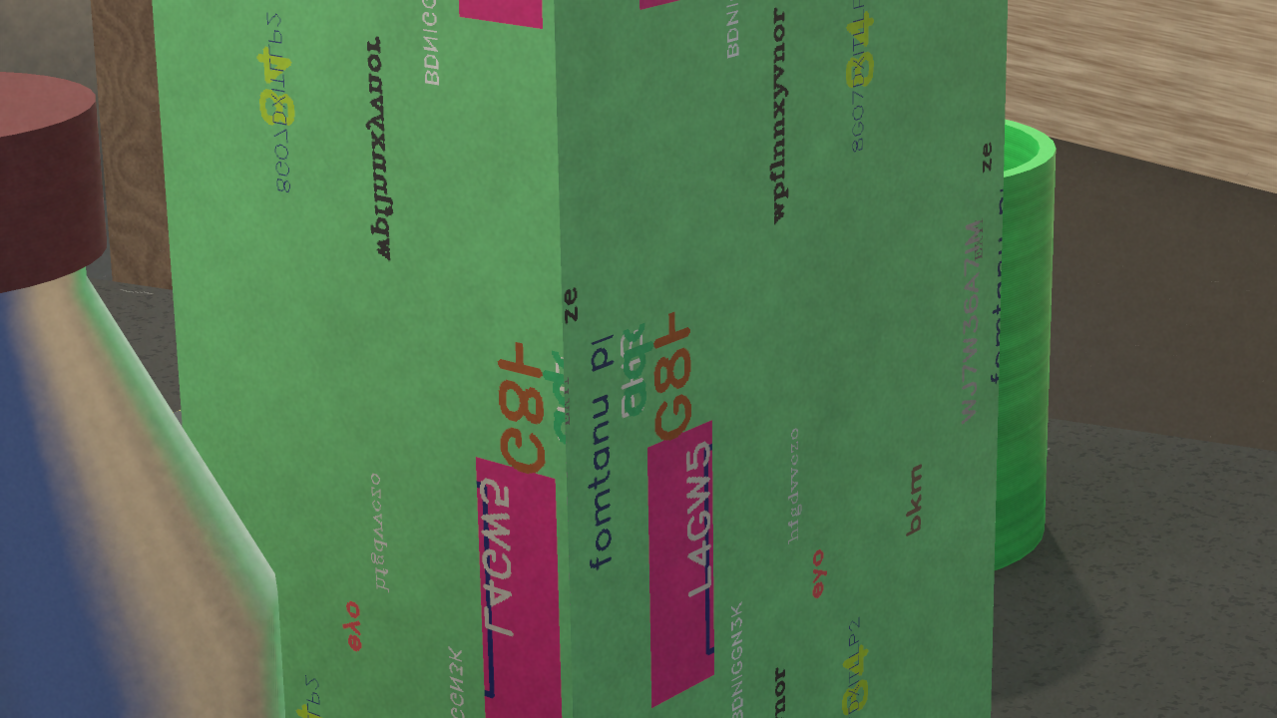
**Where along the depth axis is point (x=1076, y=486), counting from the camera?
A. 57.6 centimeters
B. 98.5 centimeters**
A

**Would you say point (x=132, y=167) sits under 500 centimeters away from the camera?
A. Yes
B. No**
A

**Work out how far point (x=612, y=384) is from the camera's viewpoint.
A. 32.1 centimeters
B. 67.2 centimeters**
A

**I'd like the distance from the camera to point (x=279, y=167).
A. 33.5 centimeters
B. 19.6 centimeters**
A

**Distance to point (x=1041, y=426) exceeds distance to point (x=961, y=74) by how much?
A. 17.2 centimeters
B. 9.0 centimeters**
A

